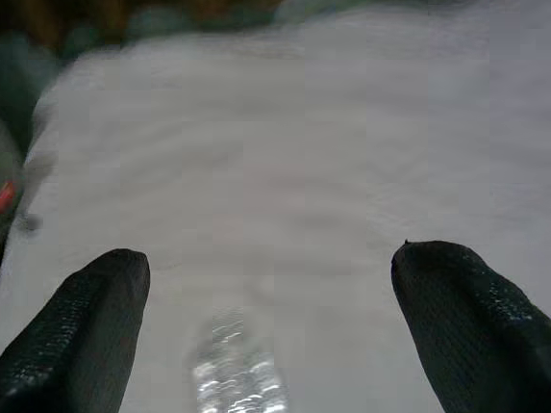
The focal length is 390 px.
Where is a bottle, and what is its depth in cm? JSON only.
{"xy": [241, 404], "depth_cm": 30.7}
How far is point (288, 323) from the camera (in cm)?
35.2
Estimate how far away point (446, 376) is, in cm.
7.7
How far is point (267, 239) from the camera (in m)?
0.42
